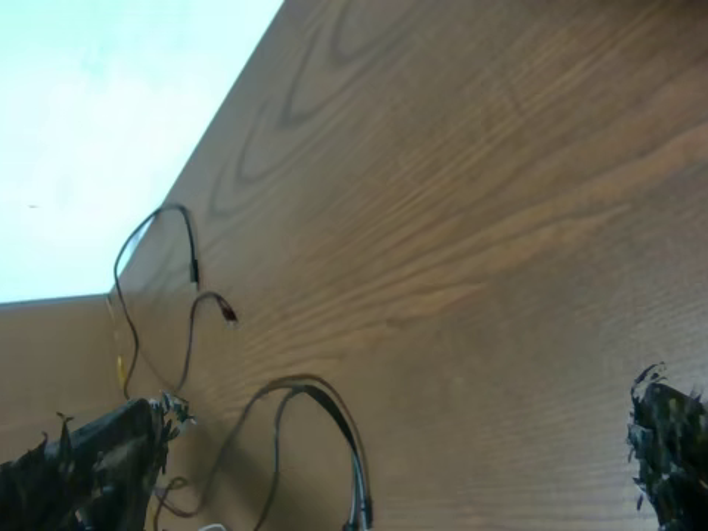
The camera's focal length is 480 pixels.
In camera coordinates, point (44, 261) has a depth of 83 cm.
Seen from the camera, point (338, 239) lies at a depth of 44 cm.
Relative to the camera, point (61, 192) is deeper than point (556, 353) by 38 cm.
